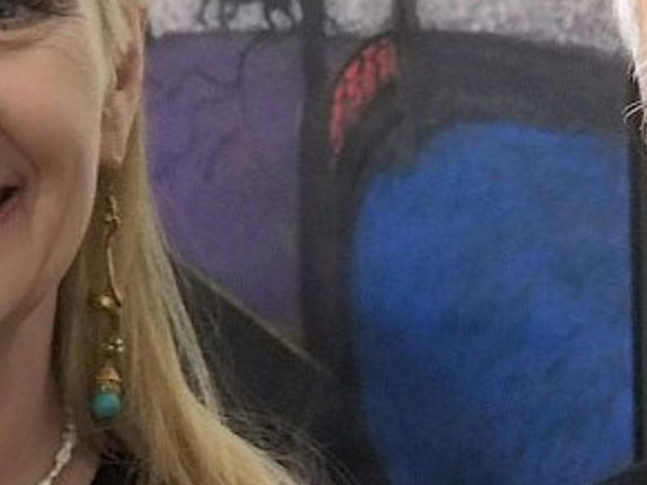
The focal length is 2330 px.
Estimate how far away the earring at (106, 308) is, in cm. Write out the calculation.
Opposite edges: (108, 188), (106, 429)
True size ≈ 8.8 cm
Apparent size = √((108 - 106)² + (429 - 188)²) = 241 px
Distance from the camera = focal length × true size / apparent size = 2330 × 8.8 / 241 = 85.1 cm
